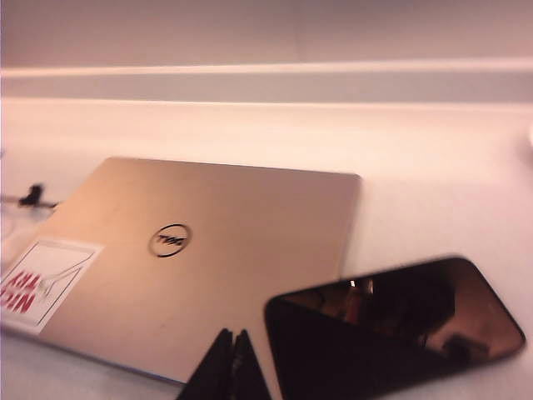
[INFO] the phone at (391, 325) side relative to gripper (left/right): right
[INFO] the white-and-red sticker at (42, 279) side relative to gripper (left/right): left
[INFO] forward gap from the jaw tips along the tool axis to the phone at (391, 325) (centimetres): 12.2
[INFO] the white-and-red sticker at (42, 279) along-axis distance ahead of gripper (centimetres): 19.6
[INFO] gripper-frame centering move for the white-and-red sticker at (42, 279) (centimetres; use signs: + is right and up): -20.8, -16.7
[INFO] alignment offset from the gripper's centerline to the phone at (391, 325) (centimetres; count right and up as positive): 9.2, -13.5
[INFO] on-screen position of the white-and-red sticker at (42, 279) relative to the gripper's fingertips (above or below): above
